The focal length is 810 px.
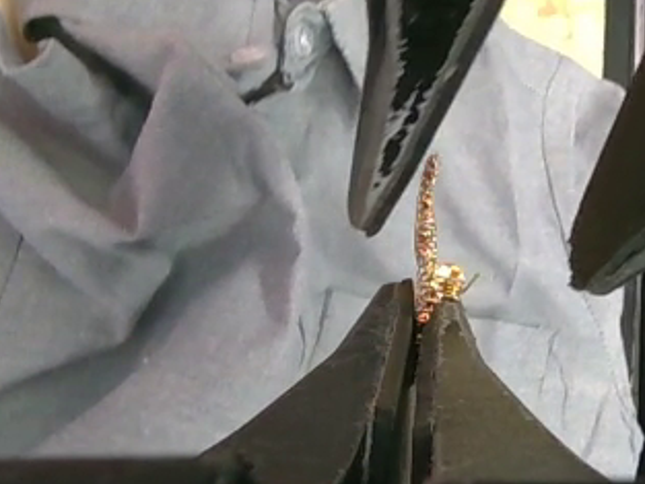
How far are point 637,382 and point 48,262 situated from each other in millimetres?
300

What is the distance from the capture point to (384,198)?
0.406 feet

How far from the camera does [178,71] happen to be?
0.21 meters

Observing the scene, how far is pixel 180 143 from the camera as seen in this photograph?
210 millimetres

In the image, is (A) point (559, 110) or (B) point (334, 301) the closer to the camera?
(B) point (334, 301)

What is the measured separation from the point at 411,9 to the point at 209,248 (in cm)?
15.6

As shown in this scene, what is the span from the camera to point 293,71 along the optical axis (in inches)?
10.89

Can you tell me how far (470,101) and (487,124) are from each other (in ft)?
0.04

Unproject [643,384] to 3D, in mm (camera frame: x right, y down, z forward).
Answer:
(168, 76, 408)

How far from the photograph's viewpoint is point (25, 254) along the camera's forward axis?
0.25 m

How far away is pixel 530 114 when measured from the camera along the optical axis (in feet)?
1.25

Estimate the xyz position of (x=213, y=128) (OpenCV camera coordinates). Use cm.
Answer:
(-2.7, -2.9, 21.2)

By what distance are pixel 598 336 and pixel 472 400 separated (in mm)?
298

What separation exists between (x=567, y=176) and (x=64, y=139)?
234 mm

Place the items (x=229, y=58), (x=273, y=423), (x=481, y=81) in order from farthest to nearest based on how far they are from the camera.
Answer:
(x=481, y=81) > (x=229, y=58) > (x=273, y=423)

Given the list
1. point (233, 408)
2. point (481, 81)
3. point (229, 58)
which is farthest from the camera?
point (481, 81)

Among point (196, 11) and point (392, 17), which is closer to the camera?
point (392, 17)

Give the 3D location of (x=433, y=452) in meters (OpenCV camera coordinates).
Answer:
(0.011, 0.020, 0.079)

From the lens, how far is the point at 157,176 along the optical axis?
21.0cm

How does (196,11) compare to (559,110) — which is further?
(559,110)

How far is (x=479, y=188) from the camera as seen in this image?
0.35 metres

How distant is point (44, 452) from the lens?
0.23 meters

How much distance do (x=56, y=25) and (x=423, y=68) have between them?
0.568ft
